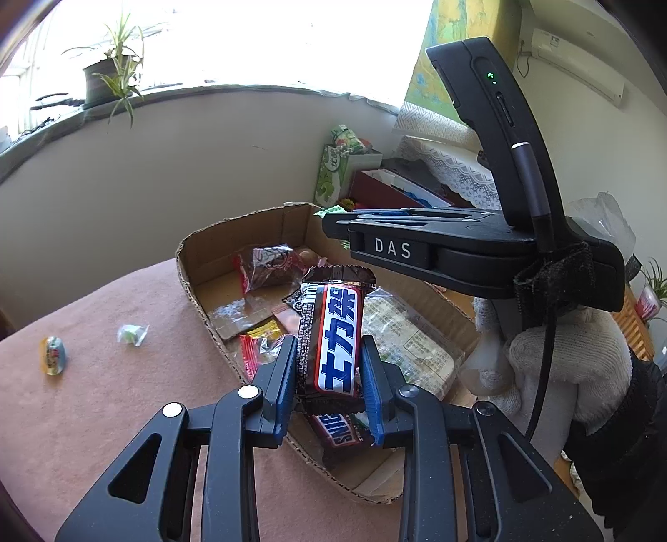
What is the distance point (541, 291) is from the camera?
0.201 ft

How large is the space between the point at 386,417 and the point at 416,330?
0.458 ft

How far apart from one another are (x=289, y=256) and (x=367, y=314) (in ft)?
0.33

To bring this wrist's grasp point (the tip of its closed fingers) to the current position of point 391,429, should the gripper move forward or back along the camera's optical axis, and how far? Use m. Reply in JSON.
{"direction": "back", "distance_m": 0.063}

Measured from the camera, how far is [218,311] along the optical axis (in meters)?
0.23

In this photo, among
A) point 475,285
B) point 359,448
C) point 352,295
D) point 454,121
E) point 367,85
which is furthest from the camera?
point 454,121

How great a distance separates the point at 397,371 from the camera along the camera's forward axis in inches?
3.64

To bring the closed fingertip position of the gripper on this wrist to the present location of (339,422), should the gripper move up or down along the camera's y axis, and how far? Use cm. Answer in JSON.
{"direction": "down", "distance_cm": 5.3}

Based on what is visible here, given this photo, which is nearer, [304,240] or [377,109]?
[304,240]

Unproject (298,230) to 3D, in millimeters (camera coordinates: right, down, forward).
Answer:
(-38, -57, 309)

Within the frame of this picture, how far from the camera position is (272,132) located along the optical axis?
0.65 m

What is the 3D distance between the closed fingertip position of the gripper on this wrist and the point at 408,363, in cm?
8.7

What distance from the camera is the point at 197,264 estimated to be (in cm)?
23.5

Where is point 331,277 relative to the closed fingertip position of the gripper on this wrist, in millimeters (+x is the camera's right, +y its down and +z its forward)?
(2, -35, 2)

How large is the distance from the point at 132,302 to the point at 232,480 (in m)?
0.26

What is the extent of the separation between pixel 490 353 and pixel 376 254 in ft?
0.21

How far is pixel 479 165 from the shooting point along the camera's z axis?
37.33 inches

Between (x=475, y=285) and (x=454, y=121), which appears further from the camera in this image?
(x=454, y=121)

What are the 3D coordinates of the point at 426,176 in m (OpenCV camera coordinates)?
(0.414, -0.425, 0.976)

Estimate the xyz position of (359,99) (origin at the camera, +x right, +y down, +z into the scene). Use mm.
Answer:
(105, -623, 738)

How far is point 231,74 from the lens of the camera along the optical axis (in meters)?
0.97

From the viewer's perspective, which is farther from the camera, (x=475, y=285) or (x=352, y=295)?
(x=352, y=295)

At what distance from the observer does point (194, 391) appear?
17.4 cm

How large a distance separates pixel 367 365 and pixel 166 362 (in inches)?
7.29

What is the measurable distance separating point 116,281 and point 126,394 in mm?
148

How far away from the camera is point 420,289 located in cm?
23.0

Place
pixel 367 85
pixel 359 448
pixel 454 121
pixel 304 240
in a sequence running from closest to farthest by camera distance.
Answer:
pixel 359 448 → pixel 304 240 → pixel 367 85 → pixel 454 121
